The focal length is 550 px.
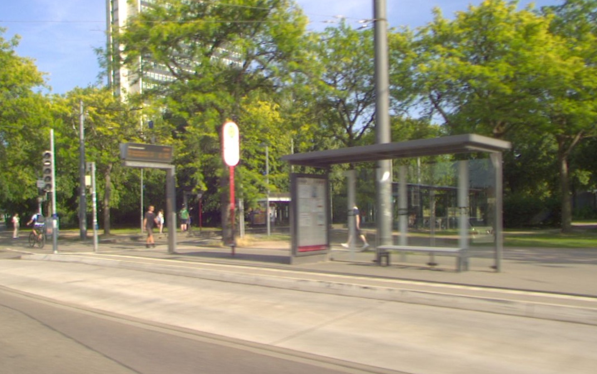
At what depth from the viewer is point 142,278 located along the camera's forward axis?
11.8 meters

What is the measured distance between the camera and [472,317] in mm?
7511

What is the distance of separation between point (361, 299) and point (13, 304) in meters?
5.99

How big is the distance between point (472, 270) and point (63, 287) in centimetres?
853

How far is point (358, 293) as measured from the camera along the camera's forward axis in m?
9.10

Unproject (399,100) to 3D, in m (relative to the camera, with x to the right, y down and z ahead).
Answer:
(4.50, -3.72, 25.57)

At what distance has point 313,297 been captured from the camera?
9.21 meters

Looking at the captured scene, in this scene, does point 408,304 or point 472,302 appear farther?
point 408,304

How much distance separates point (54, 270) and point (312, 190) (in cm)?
698

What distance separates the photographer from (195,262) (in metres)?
13.3

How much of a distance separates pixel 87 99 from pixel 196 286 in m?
28.4

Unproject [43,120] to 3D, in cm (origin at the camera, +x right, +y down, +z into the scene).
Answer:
(-1580, -399, 3254)

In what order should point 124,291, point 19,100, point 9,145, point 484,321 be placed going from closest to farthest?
point 484,321 → point 124,291 → point 19,100 → point 9,145

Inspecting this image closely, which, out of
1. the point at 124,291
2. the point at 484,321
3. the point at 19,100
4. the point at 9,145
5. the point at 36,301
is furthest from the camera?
the point at 9,145

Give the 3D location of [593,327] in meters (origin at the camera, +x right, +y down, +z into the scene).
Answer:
(3.54, 1.64, 6.94)

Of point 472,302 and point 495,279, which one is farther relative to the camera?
point 495,279

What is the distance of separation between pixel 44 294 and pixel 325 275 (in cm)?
544

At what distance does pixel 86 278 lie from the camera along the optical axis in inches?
471

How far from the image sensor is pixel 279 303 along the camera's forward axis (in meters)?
8.73

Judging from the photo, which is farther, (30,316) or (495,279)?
(495,279)

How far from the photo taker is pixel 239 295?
373 inches

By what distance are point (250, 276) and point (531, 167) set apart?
1682 inches

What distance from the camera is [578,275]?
1103 centimetres
